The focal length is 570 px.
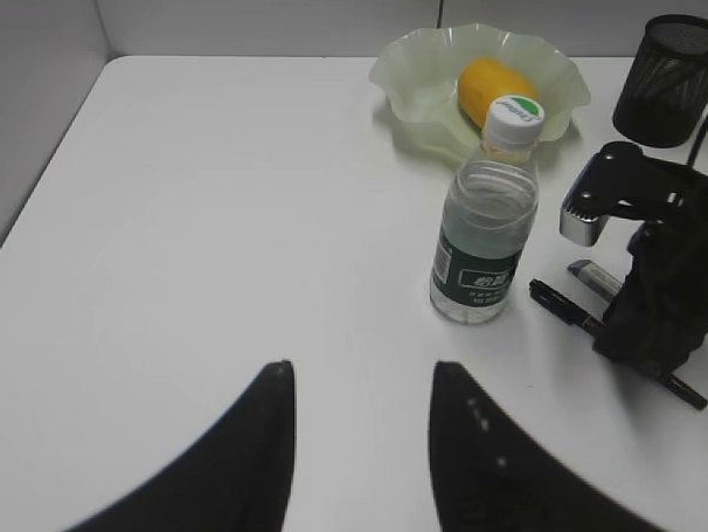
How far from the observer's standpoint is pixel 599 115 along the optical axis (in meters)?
0.60

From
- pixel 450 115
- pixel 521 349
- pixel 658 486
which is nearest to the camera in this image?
pixel 658 486

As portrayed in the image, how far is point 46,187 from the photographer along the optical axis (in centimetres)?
51.5

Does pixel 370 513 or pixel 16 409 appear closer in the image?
pixel 370 513

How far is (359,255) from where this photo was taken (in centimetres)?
46.3

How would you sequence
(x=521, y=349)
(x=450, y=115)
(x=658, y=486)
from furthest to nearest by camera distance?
1. (x=450, y=115)
2. (x=521, y=349)
3. (x=658, y=486)

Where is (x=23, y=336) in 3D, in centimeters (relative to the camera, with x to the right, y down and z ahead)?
(-23.2, 4.9, 40.7)

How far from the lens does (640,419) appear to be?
370mm

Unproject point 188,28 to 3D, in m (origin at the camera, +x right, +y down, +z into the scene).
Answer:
(-0.189, -0.272, 0.653)

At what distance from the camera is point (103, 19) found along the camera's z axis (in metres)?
0.64

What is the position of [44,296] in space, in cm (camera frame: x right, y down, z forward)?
(-23.1, 2.3, 43.2)

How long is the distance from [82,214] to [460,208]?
0.33 metres

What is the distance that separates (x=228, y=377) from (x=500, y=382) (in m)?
0.18

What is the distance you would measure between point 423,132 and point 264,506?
1.573 feet

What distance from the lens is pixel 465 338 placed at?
410 millimetres

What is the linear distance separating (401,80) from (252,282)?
0.930ft

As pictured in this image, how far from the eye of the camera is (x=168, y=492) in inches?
2.88

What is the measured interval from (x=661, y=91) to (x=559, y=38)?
0.19m

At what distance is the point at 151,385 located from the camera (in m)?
0.38

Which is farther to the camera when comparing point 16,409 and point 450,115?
point 450,115

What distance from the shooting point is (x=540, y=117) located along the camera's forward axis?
1.024 ft

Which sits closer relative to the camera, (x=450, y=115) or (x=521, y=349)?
(x=521, y=349)

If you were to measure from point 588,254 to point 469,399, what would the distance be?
40.5cm
